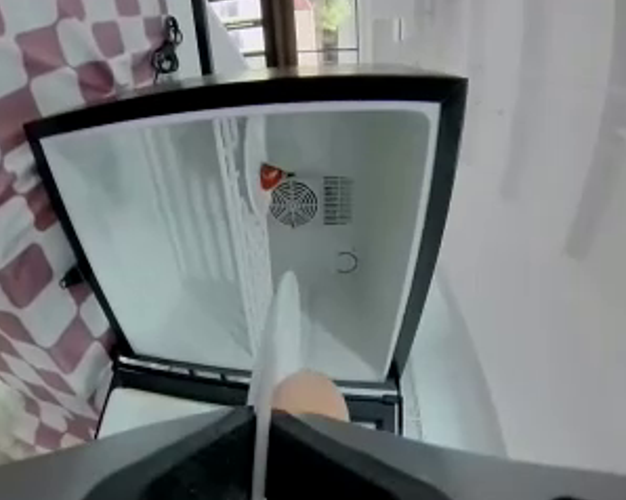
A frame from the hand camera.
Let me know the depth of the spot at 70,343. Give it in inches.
roughly 14 in
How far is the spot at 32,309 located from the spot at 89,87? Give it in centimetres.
roughly 34 cm
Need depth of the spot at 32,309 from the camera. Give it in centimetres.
roughly 30 cm
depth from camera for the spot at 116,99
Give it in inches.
roughly 10 in
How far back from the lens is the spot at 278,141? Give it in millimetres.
roughly 463 mm
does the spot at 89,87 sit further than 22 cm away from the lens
yes
